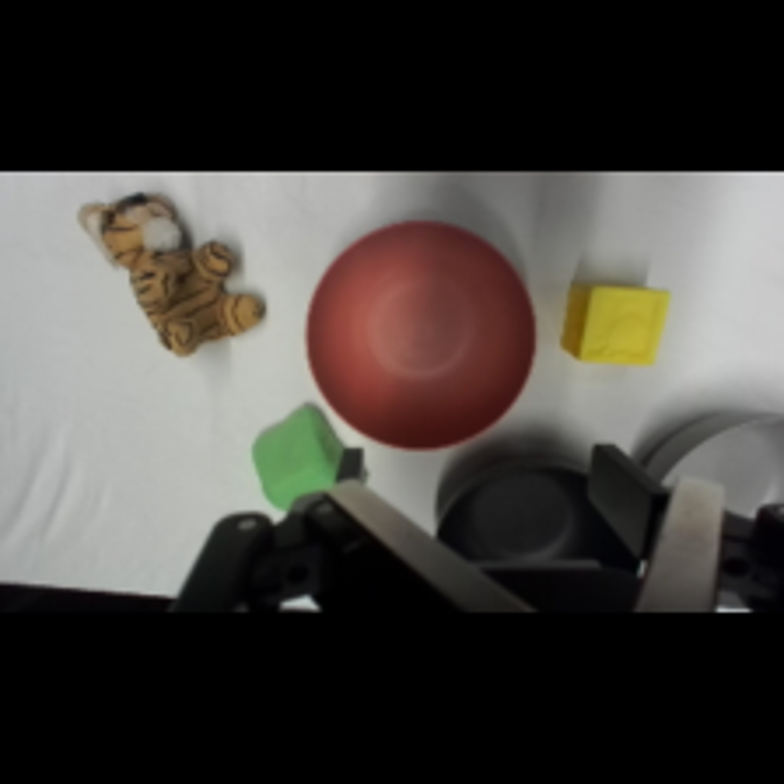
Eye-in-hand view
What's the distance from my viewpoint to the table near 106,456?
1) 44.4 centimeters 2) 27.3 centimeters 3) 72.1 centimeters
1)

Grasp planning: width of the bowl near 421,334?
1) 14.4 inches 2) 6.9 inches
2)

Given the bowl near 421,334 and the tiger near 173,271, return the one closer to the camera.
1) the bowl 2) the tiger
2)

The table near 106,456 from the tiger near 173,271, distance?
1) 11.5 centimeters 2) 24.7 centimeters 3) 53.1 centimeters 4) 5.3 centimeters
2)

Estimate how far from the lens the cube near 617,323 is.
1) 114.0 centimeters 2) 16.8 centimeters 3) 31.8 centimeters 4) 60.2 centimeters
3)

